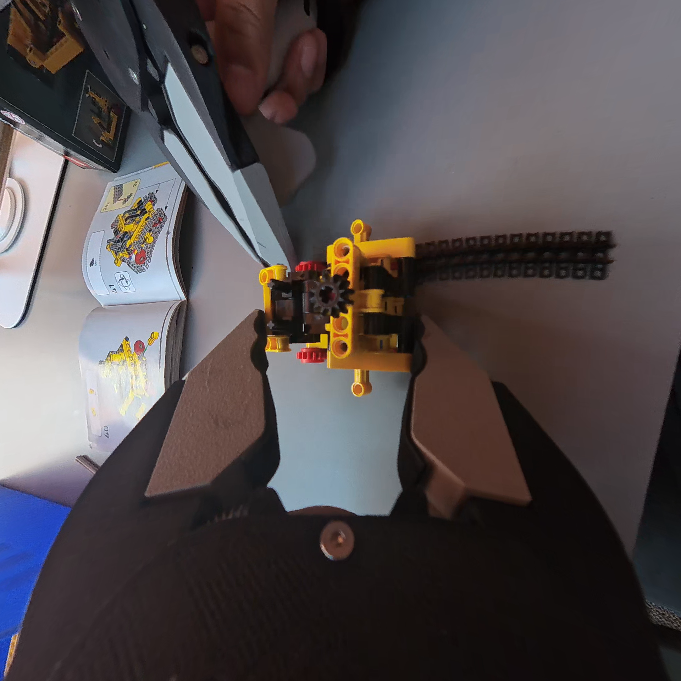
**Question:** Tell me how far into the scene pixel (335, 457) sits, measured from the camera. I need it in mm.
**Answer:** 164 mm, roughly.

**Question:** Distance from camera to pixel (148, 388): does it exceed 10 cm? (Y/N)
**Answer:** Y

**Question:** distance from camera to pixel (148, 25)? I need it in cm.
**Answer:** Its depth is about 10.5 cm.

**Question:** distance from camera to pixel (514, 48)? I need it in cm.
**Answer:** The depth is 14.7 cm.

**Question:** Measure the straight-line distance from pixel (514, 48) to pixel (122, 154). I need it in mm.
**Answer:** The distance is about 310 mm.

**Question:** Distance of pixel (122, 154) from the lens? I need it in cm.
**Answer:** Roughly 26.1 cm from the viewpoint.

